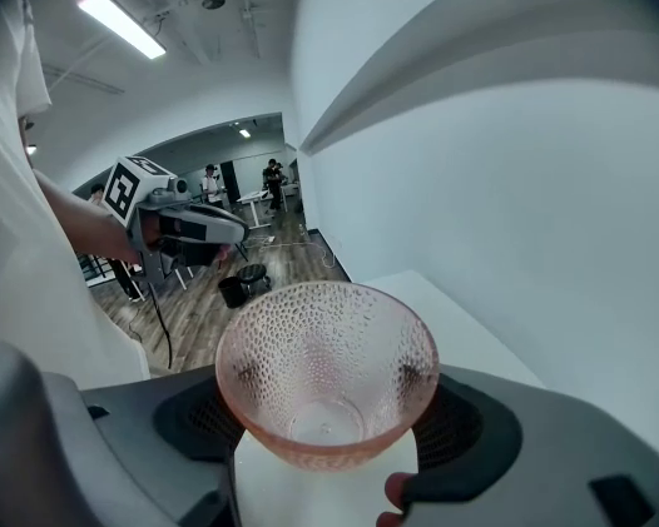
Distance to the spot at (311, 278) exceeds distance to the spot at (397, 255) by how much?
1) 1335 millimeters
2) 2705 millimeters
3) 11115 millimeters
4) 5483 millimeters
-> 1
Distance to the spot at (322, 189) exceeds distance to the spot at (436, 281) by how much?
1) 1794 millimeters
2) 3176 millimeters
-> 1
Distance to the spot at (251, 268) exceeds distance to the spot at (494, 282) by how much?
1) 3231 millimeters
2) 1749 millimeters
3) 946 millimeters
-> 2
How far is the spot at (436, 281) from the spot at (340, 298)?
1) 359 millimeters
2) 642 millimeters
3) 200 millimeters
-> 2
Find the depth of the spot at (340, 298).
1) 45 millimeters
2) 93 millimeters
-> 2
